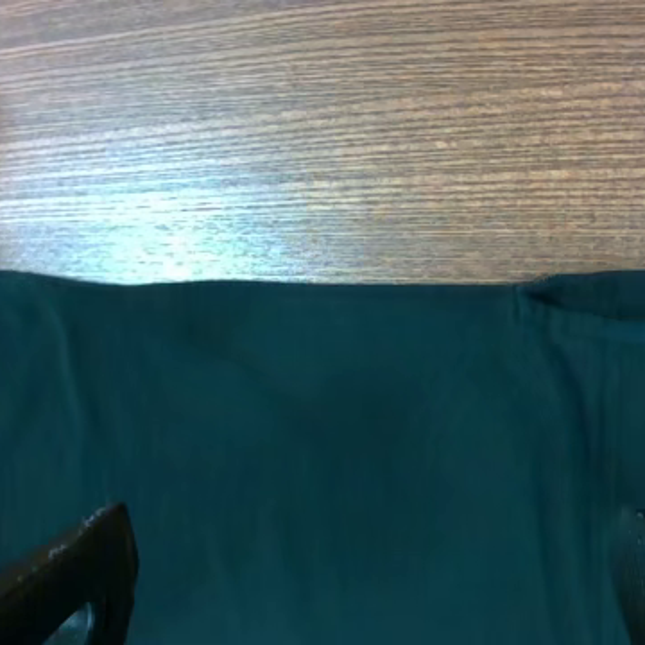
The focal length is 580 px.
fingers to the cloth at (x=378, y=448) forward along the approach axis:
9.1 cm
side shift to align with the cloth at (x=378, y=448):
0.3 cm left
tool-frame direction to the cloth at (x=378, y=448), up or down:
down
